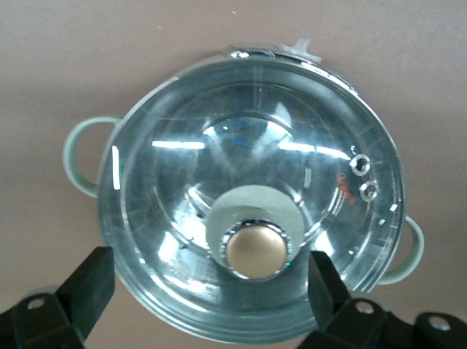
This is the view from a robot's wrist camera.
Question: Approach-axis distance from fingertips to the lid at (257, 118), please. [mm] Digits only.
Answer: 173

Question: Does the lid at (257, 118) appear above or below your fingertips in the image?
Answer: above

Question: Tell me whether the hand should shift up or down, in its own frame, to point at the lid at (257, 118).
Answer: up

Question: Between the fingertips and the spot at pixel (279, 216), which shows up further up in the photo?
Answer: the spot at pixel (279, 216)

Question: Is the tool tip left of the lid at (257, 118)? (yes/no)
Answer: yes

